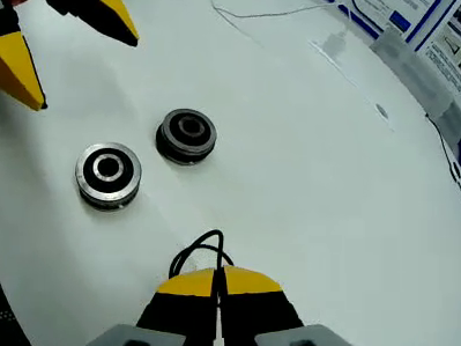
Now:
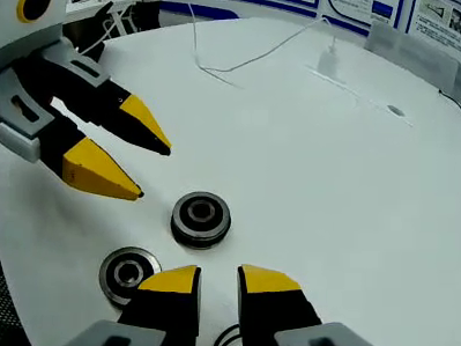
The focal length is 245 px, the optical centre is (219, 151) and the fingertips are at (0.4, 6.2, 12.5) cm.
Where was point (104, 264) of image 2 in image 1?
[85, 154]
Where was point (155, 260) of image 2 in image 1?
[137, 162]
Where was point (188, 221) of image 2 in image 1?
[176, 132]
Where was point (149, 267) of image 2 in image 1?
[130, 167]
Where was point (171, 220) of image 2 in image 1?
[159, 128]
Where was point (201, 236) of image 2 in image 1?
[185, 149]
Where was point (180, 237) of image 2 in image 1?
[164, 146]
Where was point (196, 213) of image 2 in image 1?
[186, 127]
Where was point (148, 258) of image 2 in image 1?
[130, 157]
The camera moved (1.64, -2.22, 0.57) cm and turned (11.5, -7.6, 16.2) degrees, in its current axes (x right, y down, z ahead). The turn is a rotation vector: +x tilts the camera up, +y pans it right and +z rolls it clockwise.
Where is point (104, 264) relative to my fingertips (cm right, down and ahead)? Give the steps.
In image 1: (85, 154)
Lens distortion: too large to triangulate
Depth by eye ≈ 13.1 cm
Right of the camera ≈ -7.3 cm
Down from the camera ≈ 7.1 cm
Offset = (right, down, depth) − fingertips = (-7.3, 7.1, 13.1) − (0.4, 6.2, 12.5) = (-7.7, 0.9, 0.6) cm
Between the fingers? no
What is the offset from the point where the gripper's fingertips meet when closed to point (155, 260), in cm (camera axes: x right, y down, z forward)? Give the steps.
In image 1: (137, 162)
Lens distortion: too large to triangulate
Depth by eye ≈ 13.9 cm
Right of the camera ≈ -4.0 cm
Down from the camera ≈ 6.8 cm
Offset = (right, down, depth) − fingertips = (-4.0, 6.8, 13.9) − (0.4, 6.2, 12.5) = (-4.4, 0.6, 1.4) cm
Between the fingers? maybe
